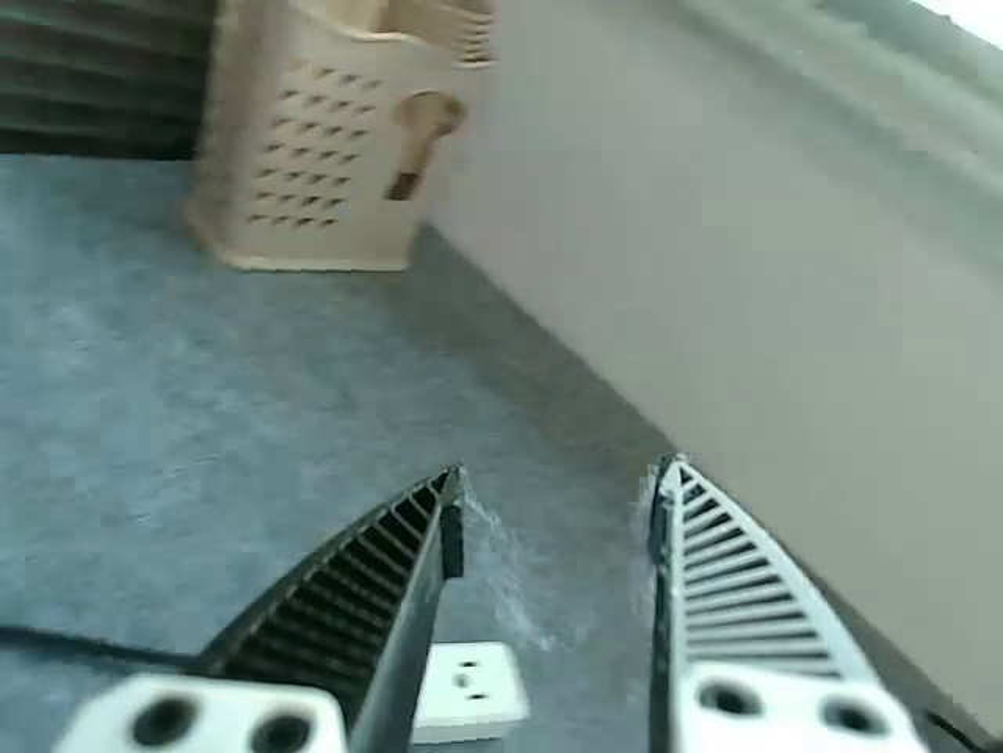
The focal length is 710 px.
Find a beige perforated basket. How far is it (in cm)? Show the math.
Position in the image: (328, 135)
Endpoints: (202, 135), (450, 135)
Size in pixels = 450 - 202 = 248 px
Physical size ≈ 14.7 cm
Distance = focal length × physical size / size in pixels = 710 × 14.7 / 248 = 42.1 cm
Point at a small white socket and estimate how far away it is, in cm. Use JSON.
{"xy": [464, 691], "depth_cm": 25.9}
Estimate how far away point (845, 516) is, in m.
0.45
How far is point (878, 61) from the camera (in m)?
0.36
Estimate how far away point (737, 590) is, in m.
0.09
